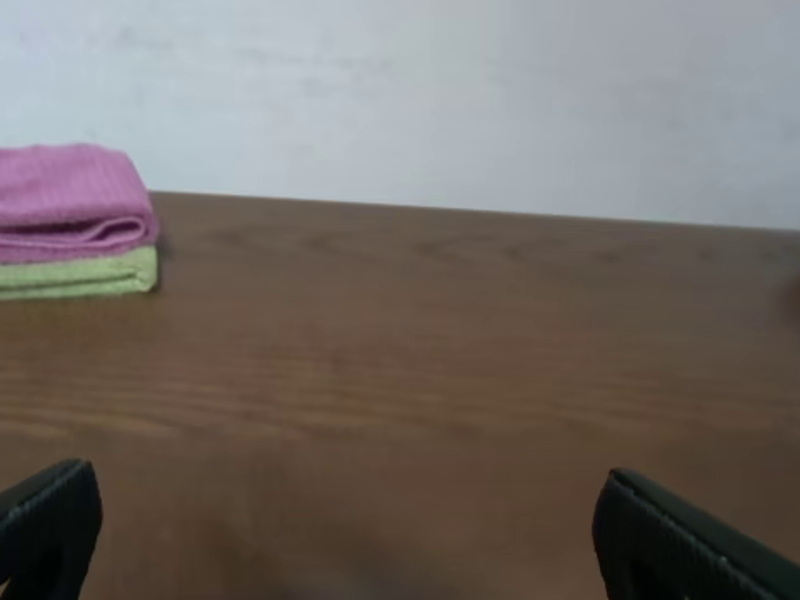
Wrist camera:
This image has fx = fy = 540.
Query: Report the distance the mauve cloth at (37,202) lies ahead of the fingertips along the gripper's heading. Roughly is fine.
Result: 32cm
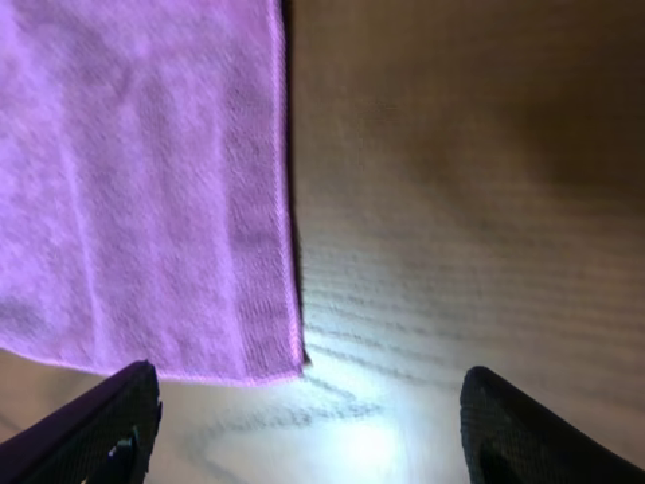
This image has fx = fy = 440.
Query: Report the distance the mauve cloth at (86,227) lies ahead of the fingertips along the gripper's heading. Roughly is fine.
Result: 13cm
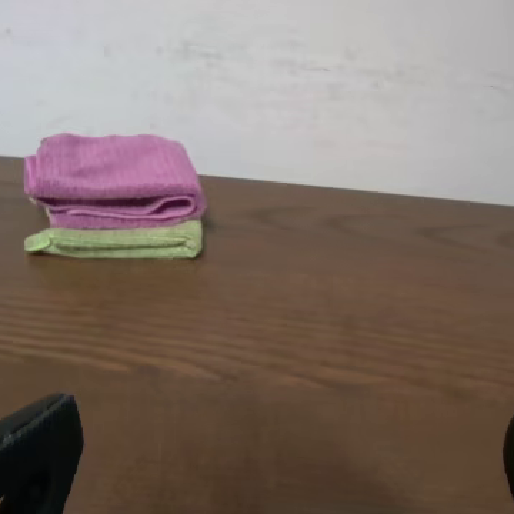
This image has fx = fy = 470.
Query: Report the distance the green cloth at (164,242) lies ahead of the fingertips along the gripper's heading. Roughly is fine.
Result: 32cm
